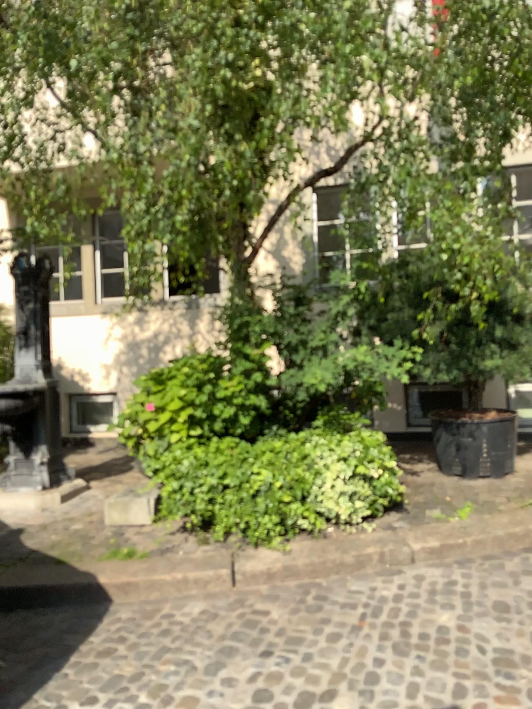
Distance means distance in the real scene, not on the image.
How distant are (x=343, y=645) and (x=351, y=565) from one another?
90cm

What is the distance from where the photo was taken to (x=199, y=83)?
10.1ft

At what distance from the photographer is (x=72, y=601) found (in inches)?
131

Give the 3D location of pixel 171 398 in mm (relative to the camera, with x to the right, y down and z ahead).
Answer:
(-691, 337, 4211)

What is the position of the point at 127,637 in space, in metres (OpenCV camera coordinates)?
(-0.68, 1.38, 2.82)

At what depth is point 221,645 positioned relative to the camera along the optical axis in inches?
106

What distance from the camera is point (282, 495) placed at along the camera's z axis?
368 cm

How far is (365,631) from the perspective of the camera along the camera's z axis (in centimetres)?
273

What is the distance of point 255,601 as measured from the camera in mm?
3109

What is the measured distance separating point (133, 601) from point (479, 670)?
1.82 metres

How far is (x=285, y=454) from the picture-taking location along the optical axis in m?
3.87

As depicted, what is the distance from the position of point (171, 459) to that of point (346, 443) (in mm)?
1185

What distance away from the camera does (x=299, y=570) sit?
346 cm

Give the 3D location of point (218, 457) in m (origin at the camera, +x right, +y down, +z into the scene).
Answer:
(-0.32, 0.70, 3.88)

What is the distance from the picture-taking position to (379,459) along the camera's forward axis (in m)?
4.04

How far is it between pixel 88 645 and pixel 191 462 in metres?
1.33
